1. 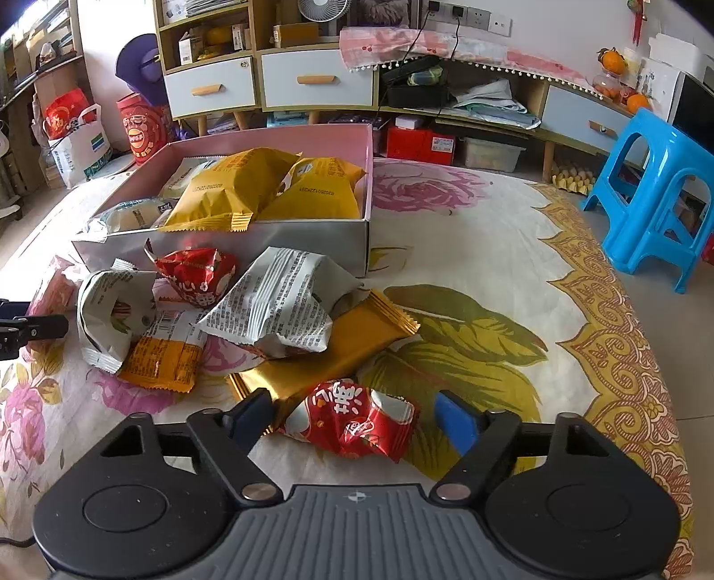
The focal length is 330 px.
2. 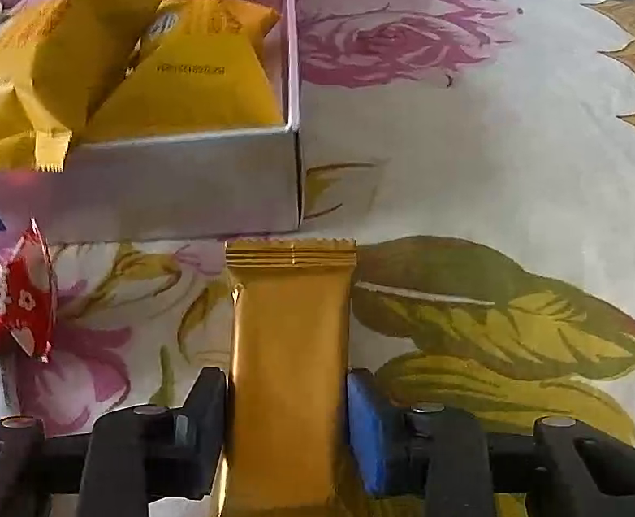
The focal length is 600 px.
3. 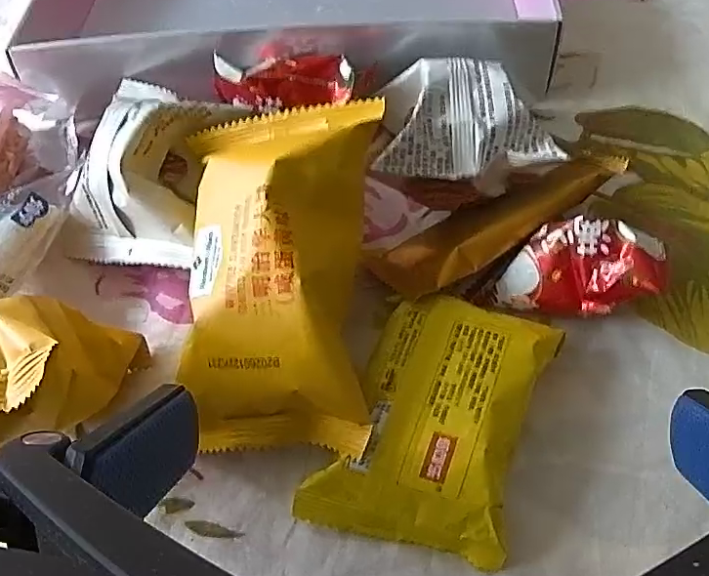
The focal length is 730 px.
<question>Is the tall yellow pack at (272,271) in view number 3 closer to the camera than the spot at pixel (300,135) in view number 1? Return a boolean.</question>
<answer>True</answer>
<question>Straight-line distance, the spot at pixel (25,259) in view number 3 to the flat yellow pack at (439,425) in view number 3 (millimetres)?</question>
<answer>163 mm.</answer>
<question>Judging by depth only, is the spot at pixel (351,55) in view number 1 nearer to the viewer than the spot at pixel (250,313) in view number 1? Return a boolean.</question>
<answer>False</answer>
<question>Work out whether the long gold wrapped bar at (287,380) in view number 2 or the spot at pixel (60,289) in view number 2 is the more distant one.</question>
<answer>The spot at pixel (60,289) in view number 2.</answer>
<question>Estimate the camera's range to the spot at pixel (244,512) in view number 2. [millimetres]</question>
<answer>118 mm.</answer>
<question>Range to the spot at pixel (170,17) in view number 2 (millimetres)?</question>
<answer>226 mm.</answer>
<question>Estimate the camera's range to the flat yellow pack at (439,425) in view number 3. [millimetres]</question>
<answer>212 mm.</answer>
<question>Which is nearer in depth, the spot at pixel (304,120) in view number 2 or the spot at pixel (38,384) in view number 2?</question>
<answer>The spot at pixel (38,384) in view number 2.</answer>
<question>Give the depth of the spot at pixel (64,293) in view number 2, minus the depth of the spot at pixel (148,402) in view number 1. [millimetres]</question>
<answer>38 mm.</answer>
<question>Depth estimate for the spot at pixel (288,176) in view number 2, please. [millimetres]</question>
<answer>191 mm.</answer>
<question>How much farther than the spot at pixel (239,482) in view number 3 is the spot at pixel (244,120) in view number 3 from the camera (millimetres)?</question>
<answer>40 mm.</answer>
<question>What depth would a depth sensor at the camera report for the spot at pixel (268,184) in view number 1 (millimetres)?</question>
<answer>218 mm.</answer>
